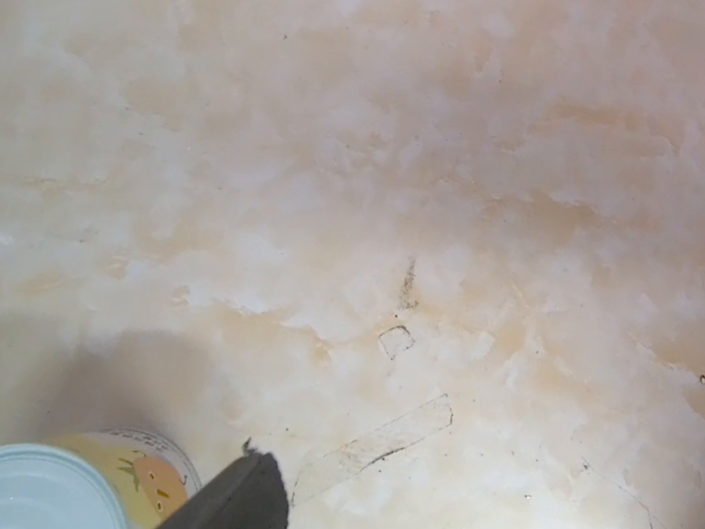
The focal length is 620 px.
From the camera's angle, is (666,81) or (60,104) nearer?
(666,81)

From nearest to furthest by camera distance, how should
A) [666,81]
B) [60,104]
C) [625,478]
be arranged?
[625,478]
[666,81]
[60,104]

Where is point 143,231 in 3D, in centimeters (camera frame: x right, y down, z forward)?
(-8.4, -1.7, 32.0)

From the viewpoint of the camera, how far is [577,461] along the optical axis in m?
0.275

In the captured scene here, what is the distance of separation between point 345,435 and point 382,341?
0.122 ft

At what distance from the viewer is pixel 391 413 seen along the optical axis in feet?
0.956

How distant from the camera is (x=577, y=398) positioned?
0.279m

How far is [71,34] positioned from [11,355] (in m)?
0.135

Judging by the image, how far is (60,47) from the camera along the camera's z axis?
13.39 inches

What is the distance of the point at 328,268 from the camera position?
305 mm

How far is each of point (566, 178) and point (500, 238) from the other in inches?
1.73

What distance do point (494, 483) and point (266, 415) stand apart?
0.325 ft

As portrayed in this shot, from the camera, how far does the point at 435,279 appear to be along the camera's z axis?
29.7 centimetres

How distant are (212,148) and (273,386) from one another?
105mm

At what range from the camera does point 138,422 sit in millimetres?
308

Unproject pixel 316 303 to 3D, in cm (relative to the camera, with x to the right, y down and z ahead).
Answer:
(-1.2, 1.4, 30.3)

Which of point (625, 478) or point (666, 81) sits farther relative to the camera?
point (666, 81)

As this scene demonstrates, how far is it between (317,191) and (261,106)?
4.9 cm

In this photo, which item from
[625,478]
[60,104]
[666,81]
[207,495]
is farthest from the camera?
[60,104]

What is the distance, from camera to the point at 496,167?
29.9 centimetres

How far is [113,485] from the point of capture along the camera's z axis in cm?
24.4

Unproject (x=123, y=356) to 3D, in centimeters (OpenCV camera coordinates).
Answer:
(-8.5, 3.1, 31.3)

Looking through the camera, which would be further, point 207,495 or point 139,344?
point 139,344
